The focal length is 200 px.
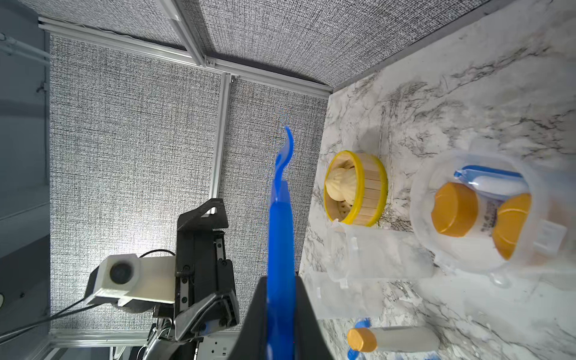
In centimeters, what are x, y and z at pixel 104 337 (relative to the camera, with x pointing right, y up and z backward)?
(-75.8, -65.4, -86.7)

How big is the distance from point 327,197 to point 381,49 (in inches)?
13.98

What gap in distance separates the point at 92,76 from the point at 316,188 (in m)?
0.875

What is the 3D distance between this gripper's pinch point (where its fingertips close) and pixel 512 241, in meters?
0.143

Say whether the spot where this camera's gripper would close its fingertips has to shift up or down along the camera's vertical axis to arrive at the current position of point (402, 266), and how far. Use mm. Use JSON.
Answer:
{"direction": "down", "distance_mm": 69}

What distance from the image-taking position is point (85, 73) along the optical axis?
0.689 m

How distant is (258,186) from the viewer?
0.852 metres

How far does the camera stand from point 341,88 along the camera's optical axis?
0.718 metres

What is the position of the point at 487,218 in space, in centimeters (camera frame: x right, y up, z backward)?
(15.9, -3.2, -15.5)

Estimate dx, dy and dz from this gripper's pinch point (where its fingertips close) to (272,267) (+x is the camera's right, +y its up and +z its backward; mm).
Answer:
(-4, 17, 18)

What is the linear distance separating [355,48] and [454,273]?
481mm

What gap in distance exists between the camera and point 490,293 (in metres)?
0.227

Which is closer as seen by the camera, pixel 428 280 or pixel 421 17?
pixel 428 280

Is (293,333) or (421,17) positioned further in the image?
(421,17)

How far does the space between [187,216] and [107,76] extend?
0.756m

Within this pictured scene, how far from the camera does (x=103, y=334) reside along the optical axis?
86.7 cm

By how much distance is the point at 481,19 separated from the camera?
0.270 metres

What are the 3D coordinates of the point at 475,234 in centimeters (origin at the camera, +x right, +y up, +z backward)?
(15.2, -4.3, -15.7)

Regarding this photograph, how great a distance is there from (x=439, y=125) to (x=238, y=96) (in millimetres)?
661

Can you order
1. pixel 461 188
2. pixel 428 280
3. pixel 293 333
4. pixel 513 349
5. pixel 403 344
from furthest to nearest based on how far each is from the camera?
pixel 428 280, pixel 403 344, pixel 513 349, pixel 461 188, pixel 293 333

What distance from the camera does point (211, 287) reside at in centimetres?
24.3

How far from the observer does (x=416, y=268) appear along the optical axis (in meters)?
0.288

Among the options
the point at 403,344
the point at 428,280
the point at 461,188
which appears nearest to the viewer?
the point at 461,188

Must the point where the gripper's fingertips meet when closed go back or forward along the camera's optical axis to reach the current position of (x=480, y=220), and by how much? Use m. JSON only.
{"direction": "forward", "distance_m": 0.061}

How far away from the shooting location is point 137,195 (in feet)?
2.556

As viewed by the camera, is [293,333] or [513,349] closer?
[293,333]

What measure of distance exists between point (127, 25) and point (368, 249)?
2.752ft
